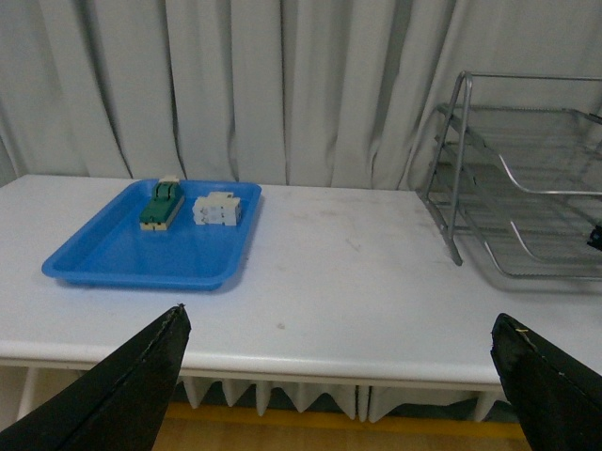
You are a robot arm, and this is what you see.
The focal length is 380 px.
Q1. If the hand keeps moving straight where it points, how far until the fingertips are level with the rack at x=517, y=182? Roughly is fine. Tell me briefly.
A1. 35 cm ahead.

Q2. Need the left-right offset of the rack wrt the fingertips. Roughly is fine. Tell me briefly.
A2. Estimate: 26 cm right.

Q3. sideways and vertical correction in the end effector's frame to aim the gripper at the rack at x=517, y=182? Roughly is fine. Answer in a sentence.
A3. The gripper should go 26 cm right and 11 cm down.

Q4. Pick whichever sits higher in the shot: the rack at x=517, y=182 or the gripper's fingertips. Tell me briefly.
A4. In the shot, the rack at x=517, y=182 appears higher than the gripper's fingertips.

